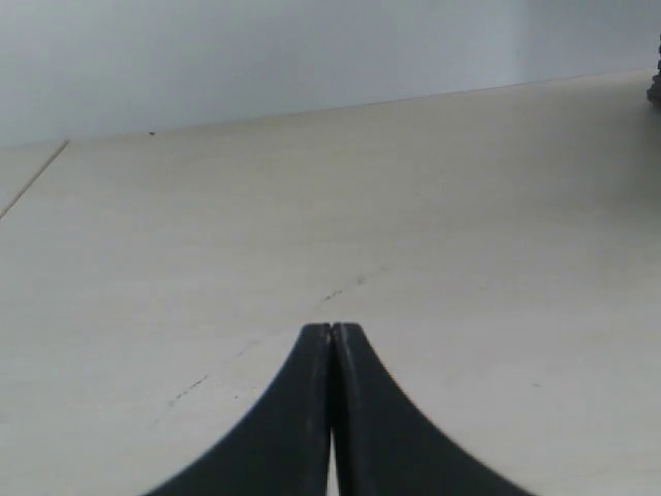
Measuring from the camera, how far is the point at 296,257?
1.360 feet

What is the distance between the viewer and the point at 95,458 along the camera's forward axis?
28.3 cm

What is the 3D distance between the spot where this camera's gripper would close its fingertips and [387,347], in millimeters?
212

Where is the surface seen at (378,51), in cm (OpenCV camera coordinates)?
(6.2, -21.7, 63.7)

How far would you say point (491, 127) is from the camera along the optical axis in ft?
1.878

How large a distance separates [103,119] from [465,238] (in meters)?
0.507

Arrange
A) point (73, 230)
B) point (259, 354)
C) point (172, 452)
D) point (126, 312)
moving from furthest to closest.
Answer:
1. point (73, 230)
2. point (126, 312)
3. point (259, 354)
4. point (172, 452)

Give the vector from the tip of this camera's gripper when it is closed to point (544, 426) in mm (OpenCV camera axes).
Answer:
(111, 73, 148)

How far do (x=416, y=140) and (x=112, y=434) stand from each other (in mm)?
414

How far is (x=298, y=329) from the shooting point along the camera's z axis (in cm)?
34.7

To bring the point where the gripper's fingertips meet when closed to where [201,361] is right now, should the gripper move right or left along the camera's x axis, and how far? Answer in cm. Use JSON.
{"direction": "left", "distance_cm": 8.4}

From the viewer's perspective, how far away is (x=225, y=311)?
1.214 feet

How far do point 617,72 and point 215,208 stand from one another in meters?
0.538

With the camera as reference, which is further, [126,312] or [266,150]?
[266,150]

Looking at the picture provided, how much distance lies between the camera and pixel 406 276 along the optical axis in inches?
14.94

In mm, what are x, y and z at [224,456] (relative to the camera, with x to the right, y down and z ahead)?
(-14, 30, 67)

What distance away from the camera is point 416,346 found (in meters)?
0.321

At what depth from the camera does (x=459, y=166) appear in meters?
0.508

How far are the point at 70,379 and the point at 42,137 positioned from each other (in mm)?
467

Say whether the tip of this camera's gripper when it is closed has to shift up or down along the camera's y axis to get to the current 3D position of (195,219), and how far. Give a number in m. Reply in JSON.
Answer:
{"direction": "up", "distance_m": 0.037}

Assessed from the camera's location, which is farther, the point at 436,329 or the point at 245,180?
the point at 245,180

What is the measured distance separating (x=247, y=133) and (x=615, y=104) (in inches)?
16.97

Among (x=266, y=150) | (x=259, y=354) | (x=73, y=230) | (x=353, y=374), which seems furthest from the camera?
(x=266, y=150)

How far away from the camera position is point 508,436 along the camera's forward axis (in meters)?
0.265

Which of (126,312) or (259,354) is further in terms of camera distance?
(126,312)

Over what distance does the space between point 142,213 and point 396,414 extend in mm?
468

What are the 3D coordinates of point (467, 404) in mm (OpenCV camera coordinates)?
(77, 99, 283)
